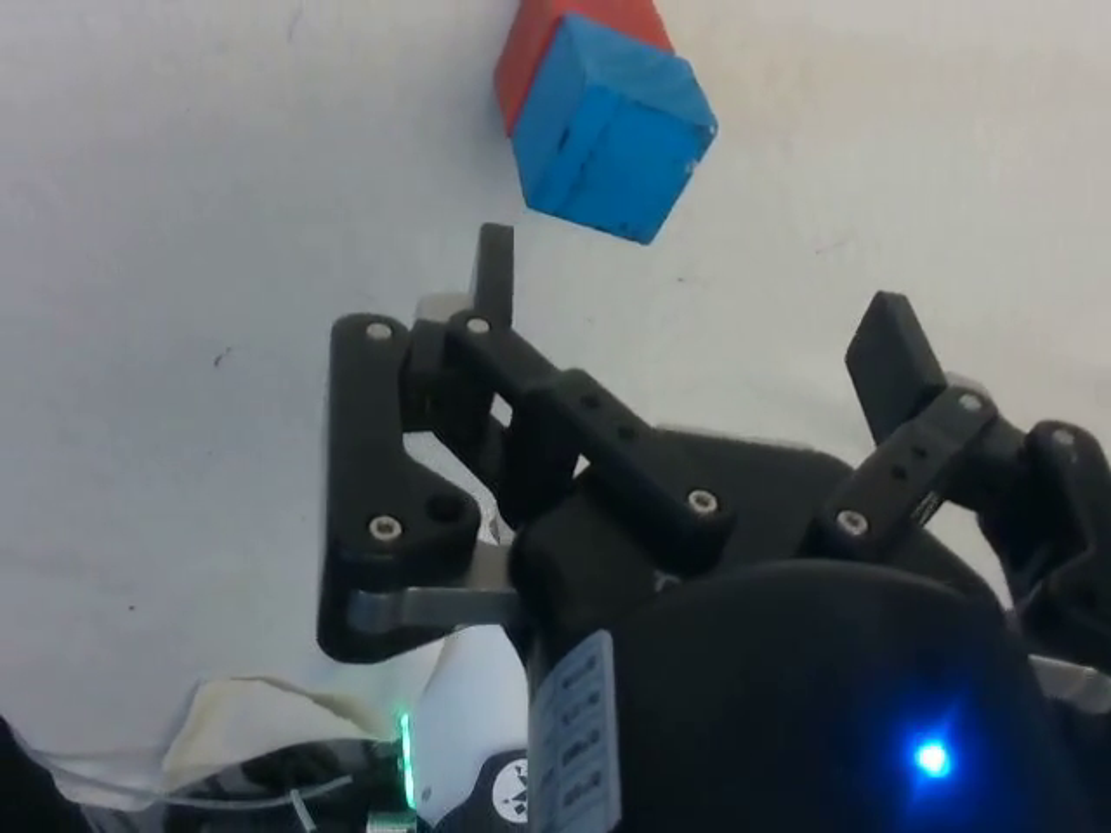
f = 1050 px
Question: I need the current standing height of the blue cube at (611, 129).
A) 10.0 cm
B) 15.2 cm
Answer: A

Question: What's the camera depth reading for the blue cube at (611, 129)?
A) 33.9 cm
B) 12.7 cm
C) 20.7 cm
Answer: A

